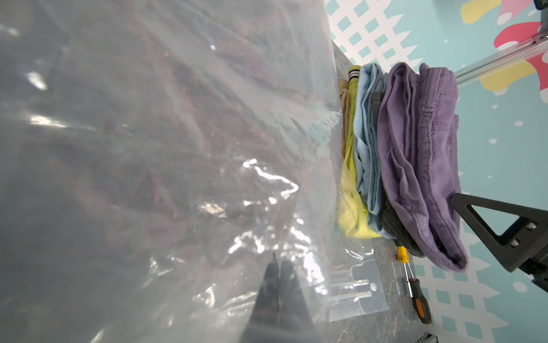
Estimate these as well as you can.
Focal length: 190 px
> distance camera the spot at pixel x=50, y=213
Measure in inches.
roughly 5.1 in
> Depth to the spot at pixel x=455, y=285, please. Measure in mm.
roughly 550 mm
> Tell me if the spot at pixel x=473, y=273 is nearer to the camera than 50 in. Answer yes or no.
yes
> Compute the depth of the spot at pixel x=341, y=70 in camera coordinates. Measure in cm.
roughly 53.3 cm
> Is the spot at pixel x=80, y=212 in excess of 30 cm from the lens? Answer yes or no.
no
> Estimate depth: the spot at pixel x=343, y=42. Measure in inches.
roughly 22.7 in
